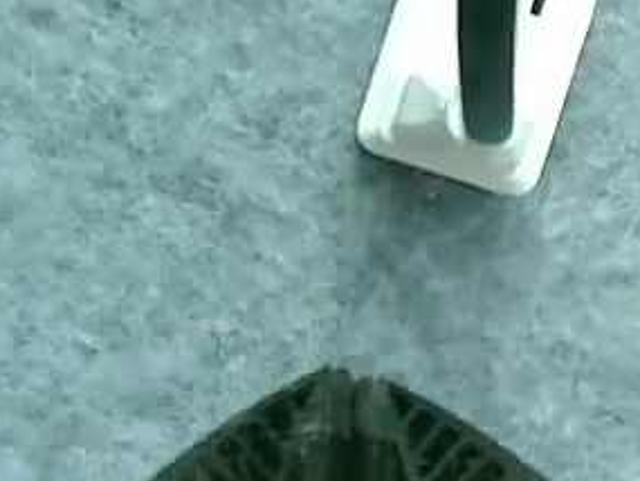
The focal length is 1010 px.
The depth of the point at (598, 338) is 174 mm.
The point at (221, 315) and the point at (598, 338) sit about 66 mm from each other.
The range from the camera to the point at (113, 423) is 178 mm.
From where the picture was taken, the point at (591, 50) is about 172 mm away.
